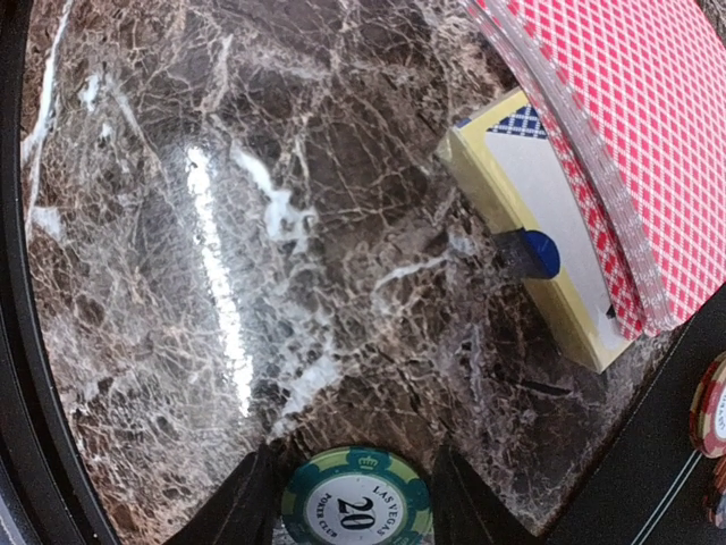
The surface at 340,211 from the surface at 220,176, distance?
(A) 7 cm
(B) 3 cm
(B)

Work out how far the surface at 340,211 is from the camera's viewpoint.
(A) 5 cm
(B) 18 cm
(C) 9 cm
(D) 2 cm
(C)

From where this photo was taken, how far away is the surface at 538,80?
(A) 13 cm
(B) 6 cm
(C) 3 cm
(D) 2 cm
(B)

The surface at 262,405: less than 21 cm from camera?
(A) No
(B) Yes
(B)

